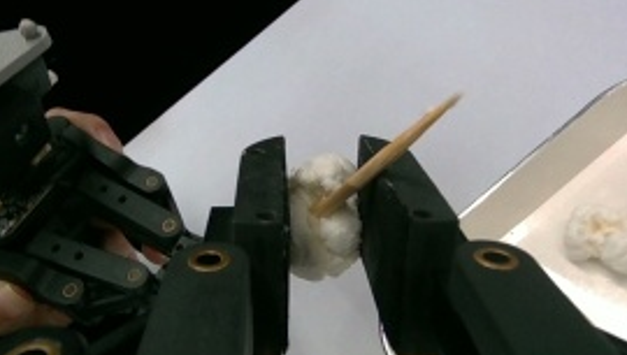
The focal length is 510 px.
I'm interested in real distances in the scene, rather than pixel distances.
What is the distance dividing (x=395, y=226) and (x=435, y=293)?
0.012 m

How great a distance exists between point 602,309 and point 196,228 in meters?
0.229

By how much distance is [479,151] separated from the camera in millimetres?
232

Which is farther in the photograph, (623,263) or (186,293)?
(623,263)

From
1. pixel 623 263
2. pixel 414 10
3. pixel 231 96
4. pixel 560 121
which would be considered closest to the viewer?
pixel 623 263

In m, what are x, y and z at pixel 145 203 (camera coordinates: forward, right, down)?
(0.190, -0.064, 0.010)

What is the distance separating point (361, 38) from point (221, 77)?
15.3 centimetres

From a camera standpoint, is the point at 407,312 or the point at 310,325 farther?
the point at 310,325

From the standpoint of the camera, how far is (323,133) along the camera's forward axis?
1.021 ft

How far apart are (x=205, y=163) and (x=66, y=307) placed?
20.3 cm

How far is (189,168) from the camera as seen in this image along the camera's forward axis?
15.01 inches

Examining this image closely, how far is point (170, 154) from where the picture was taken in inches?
16.33

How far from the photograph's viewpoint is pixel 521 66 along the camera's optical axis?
0.824 feet

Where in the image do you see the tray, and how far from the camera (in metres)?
[532,172], 0.193 metres

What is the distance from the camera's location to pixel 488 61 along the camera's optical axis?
0.268 meters

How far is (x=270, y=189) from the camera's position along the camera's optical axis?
0.087m

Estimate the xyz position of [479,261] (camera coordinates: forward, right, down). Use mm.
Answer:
(74, 23, 12)

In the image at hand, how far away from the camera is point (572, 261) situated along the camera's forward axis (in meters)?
0.177
